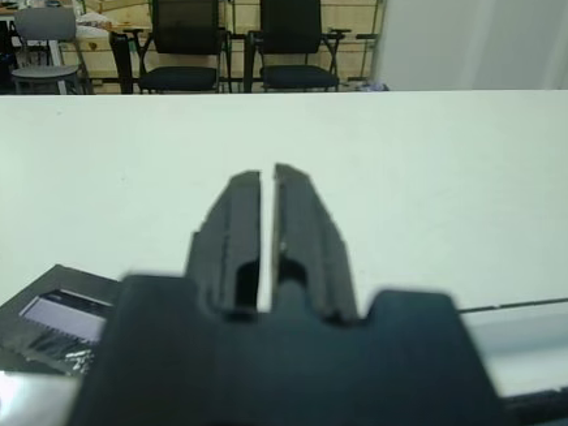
**So is point <434, 134> further from the camera than 20 centimeters, would you say? Return a boolean.**
True

**Is it the case that point <236, 167> is closer to the camera than point <214, 59>? Return a boolean.**
True

**How far is point <310, 71> located from point <31, 198>?**
227.2 centimeters.

**please estimate depth for point <31, 198>**
32.1 centimeters.

**Estimate how far from the lens point <331, 132> is.**
48.1 centimeters.

